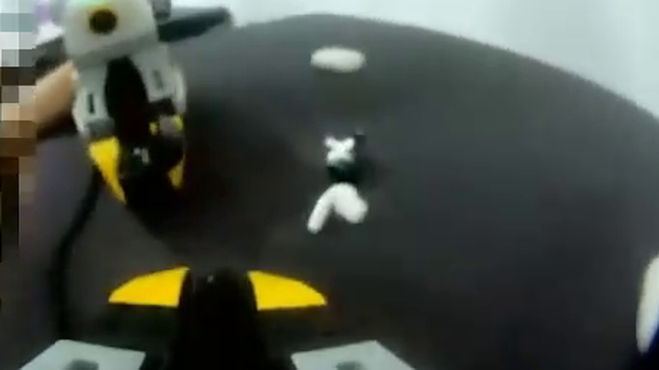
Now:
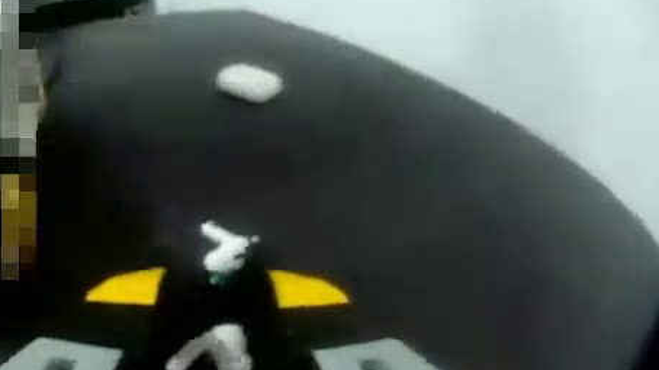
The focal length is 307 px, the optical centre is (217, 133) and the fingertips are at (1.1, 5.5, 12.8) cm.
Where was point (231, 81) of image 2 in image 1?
[322, 61]
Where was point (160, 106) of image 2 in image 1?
[270, 82]
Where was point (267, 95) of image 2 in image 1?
[354, 66]
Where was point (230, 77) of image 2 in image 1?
[320, 58]
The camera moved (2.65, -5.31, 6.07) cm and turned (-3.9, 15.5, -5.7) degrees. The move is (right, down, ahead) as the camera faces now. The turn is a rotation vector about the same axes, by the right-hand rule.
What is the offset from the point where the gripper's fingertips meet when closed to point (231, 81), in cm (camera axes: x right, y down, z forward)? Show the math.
In image 1: (322, 61)
Lens distortion: too large to triangulate
Depth by eye: about 29.8 cm
Right of the camera = (x - centre x) * depth / focal length = (231 - 217) * 29.8 / 307 = 1.4 cm
Down from the camera = (y - centre y) * depth / focal length = (81 - 133) * 29.8 / 307 = -5.0 cm
From the fingertips = (right, down, depth) - fingertips = (1.4, -5.0, 29.8) - (1.1, 5.5, 12.8) = (0.3, -10.5, 17.0) cm
Between the fingers? no
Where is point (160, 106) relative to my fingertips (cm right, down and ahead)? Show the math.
In image 1: (270, 82)
Lens distortion: small
With the camera's turn undone = (270, 82) rotated by (3.9, -15.5, 5.7) degrees = (192, 62)
Disparity in y = 62 - 106 = -44 px
Pixels from centre = 62 - 133 = -71 px
Depth = (focal length * move down - pixels from centre * move ahead) / disparity = (307 * (-5.31) - (-71) * 6.07) / (-44) = (-1630.17 - (-430.97)) / (-44) = -1199.2 / (-44) = 27.3 cm
Right of the camera = (x - centre x) * depth / focal length = (160 - 217) * 27.3 / 307 = -5.1 cm
Down from the camera = (y - centre y) * depth / focal length = (106 - 133) * 27.3 / 307 = -2.4 cm
From the fingertips = (right, down, depth) - fingertips = (-5.1, -2.4, 27.3) - (1.1, 5.5, 12.8) = (-6.2, -7.9, 14.5) cm
Between the fingers? no
